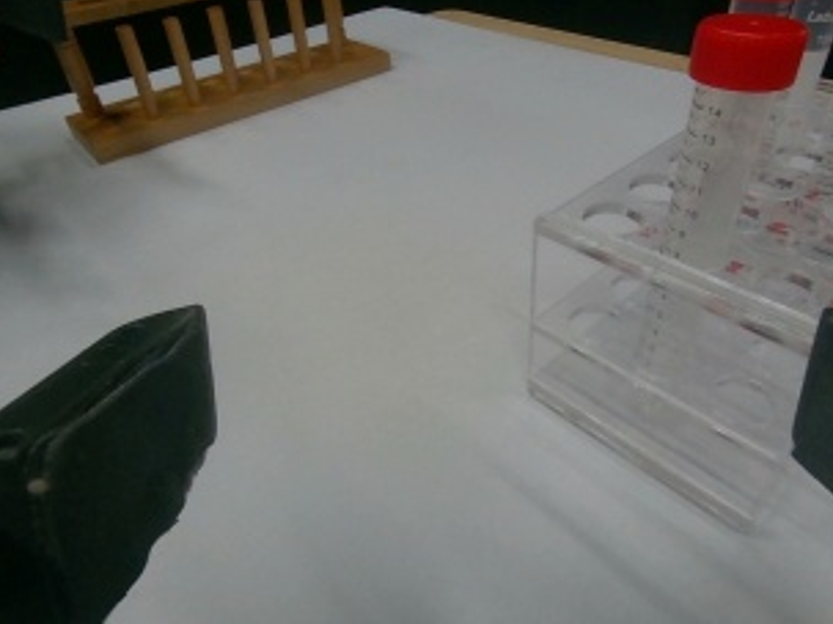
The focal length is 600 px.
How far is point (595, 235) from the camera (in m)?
0.163
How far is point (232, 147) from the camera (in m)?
0.400
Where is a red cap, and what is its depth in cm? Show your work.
Pixel: (749, 45)
Endpoints: (695, 46), (798, 59)
Size in the image = sqrt((798 - 695)**2 + (59 - 46)**2) = 104 px
Physical size ~ 1.9 cm
Depth = focal length * physical size / size in the image = 600 * 1.9 / 104 = 11.0 cm
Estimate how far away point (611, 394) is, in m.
0.186
